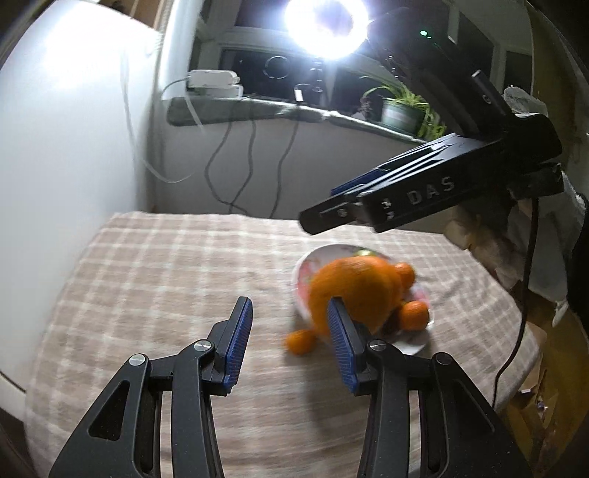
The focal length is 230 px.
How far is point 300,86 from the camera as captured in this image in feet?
1.869

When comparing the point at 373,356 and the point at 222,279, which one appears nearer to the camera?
the point at 373,356

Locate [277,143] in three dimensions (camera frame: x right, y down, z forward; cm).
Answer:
(-3.3, -26.8, 55.7)

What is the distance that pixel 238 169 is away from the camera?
574 millimetres

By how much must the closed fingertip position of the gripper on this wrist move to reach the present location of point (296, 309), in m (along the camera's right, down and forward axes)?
(0.008, 0.039, 0.120)

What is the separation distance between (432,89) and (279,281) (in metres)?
0.254

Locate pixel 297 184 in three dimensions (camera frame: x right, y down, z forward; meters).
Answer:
(0.020, -0.177, 0.649)

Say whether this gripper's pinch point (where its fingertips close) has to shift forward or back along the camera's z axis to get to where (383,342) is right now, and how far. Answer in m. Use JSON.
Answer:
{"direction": "back", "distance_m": 0.053}

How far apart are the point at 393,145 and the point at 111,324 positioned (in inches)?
31.05

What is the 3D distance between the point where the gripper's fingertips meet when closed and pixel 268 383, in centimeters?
9.9

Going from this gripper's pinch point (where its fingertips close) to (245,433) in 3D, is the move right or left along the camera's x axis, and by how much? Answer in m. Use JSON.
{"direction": "left", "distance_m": 0.035}

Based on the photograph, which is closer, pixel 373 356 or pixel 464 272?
pixel 373 356

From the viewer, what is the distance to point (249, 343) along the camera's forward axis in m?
0.205

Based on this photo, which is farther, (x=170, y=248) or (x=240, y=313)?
(x=170, y=248)

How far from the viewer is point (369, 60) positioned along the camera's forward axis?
0.988m

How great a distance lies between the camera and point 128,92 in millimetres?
296

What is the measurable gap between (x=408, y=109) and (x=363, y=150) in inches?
9.72

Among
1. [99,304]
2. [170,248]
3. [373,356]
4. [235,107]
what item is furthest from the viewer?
[235,107]

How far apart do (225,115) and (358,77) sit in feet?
3.510

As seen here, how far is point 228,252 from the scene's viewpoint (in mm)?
307

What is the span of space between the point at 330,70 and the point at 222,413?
4.887 feet

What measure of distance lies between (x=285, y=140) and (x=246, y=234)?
338 millimetres

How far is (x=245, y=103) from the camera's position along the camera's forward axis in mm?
486

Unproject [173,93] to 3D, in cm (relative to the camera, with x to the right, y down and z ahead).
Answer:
(-31.9, -41.5, 45.8)

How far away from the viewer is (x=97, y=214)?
11.54 inches

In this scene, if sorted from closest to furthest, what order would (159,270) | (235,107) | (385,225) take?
(385,225) → (159,270) → (235,107)

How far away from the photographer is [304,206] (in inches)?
27.76
